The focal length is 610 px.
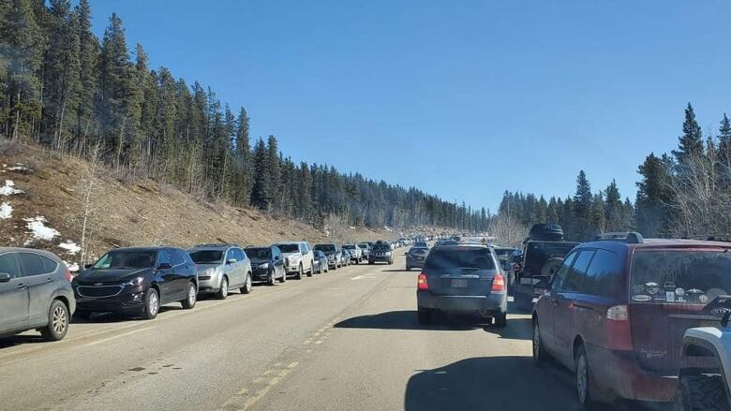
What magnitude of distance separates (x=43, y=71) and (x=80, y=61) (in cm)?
394

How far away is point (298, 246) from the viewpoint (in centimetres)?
3291

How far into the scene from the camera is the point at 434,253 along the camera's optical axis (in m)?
13.7

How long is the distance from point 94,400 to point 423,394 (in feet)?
12.3

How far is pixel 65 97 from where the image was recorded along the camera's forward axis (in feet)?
214

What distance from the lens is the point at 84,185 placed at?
38.0 meters

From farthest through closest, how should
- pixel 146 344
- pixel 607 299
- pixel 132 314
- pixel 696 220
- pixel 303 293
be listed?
pixel 696 220 → pixel 303 293 → pixel 132 314 → pixel 146 344 → pixel 607 299

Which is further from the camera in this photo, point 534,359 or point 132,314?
point 132,314

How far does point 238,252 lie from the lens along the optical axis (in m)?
22.8

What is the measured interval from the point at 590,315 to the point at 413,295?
15.2 metres

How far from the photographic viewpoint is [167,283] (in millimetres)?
15922

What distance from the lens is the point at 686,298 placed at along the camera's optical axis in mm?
5801

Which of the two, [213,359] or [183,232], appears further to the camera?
[183,232]

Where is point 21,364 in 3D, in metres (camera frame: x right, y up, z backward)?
(-5.06, -2.34, -8.98)

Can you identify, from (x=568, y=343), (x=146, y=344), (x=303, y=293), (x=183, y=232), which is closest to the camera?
(x=568, y=343)

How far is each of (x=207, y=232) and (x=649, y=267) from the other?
2118 inches

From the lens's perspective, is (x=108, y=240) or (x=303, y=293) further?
(x=108, y=240)

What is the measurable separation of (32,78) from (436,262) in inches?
2284

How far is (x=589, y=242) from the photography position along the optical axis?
7516 mm

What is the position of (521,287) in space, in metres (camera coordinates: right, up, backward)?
(4.47, -2.36, -17.53)

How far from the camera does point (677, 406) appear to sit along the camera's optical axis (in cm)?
460

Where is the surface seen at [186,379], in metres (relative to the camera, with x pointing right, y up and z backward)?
(-2.35, -2.28, -8.00)

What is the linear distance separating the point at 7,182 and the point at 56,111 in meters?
30.0
